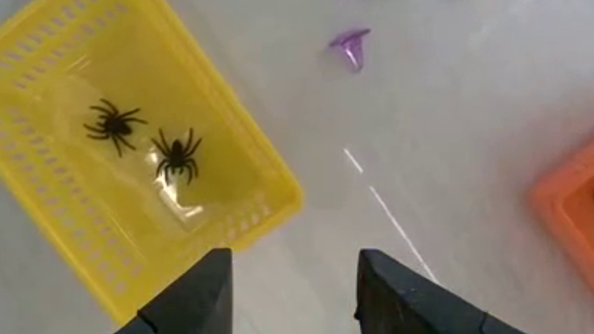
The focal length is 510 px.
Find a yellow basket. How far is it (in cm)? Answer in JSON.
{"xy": [97, 44], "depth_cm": 28.5}
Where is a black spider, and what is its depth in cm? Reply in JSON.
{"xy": [176, 153], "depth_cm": 29.4}
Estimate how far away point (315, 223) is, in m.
0.30
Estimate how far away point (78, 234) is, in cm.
26.1
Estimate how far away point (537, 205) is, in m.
0.29
